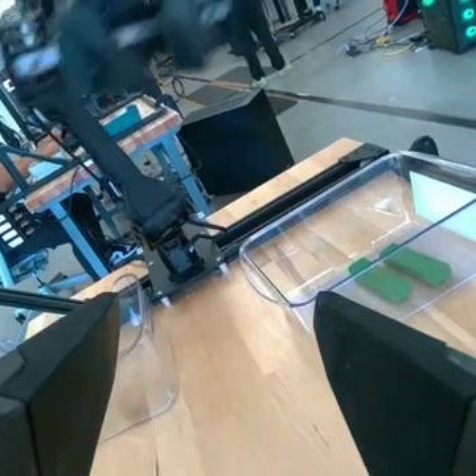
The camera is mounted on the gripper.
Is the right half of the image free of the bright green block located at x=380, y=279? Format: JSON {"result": "no"}
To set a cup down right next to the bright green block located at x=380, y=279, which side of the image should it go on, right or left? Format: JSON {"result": "right"}
